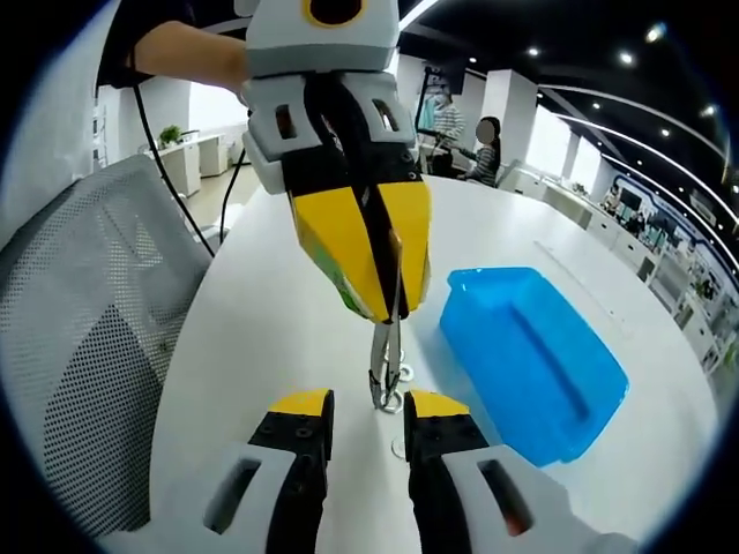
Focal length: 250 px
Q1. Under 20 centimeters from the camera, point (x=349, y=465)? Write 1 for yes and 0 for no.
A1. 1

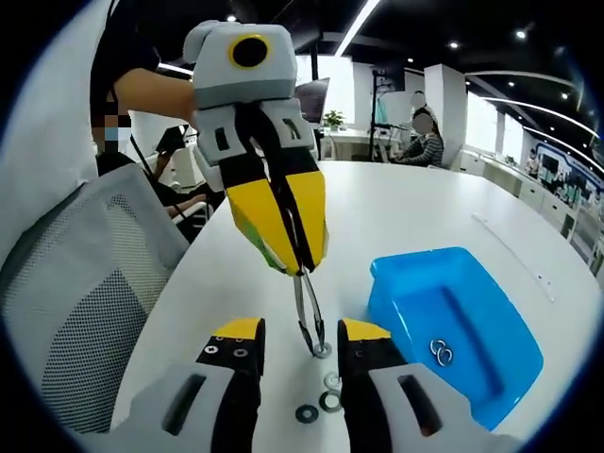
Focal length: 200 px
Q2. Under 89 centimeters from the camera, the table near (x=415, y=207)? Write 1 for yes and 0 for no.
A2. 1

